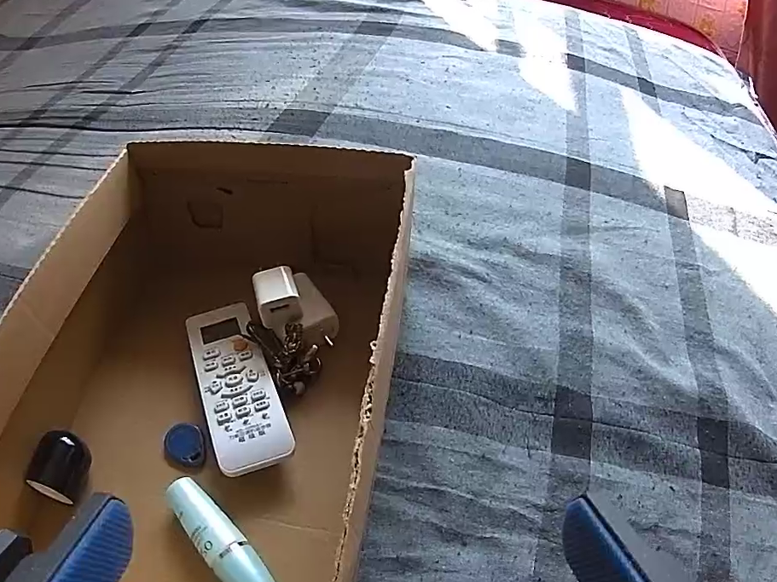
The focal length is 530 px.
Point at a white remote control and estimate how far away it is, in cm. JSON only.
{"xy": [249, 429], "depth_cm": 30.4}
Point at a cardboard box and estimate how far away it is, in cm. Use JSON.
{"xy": [88, 352], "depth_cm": 34.4}
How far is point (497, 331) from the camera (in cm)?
37.5
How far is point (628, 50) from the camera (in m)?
0.68
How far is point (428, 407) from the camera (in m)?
0.34
